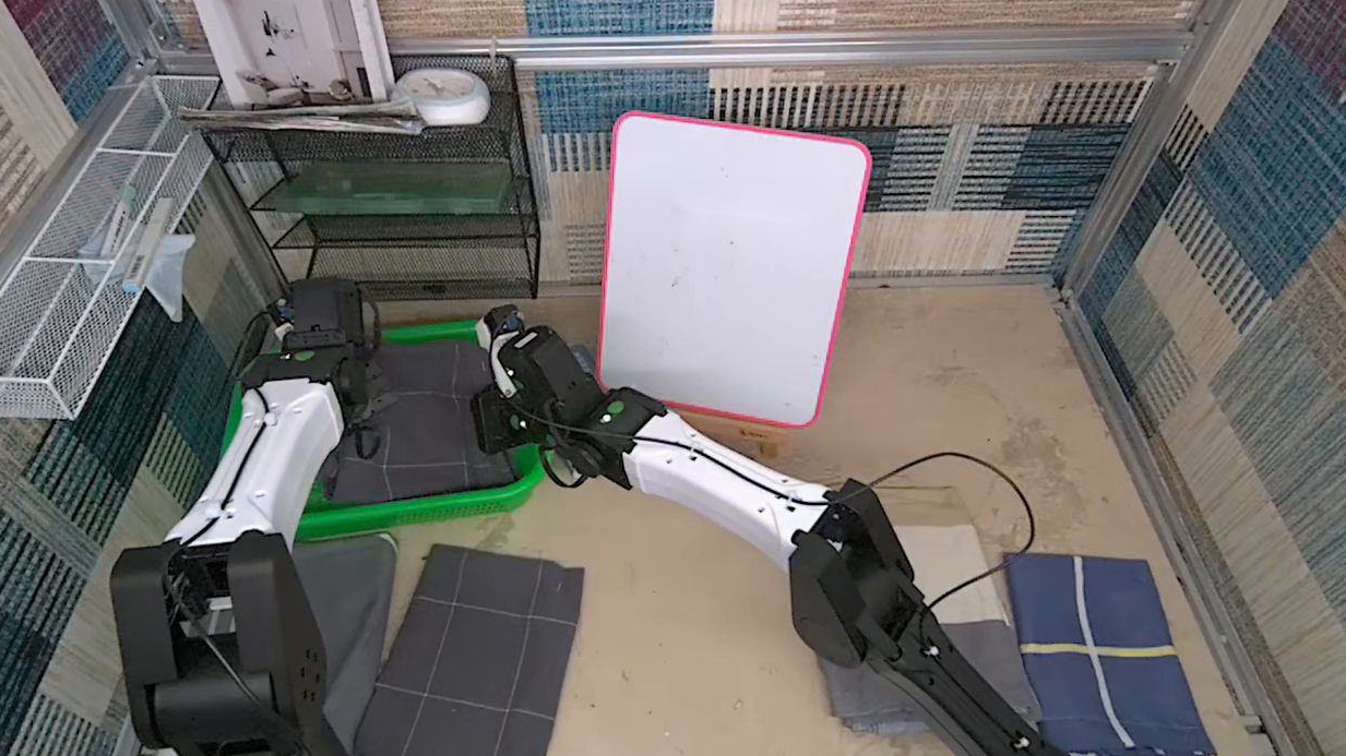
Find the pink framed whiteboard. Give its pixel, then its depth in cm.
(765, 265), 95.4 cm
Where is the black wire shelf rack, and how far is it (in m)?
(443, 210), 0.953 m
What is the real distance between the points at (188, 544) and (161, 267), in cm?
41.3
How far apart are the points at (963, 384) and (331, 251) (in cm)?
91.2
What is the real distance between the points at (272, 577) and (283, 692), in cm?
6.8
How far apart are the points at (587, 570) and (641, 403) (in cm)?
28.7
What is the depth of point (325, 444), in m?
0.629
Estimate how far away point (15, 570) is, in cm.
74.6
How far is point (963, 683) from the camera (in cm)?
66.0
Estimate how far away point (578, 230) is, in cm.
119.0
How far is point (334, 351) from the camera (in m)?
0.666
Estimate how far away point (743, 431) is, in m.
1.006
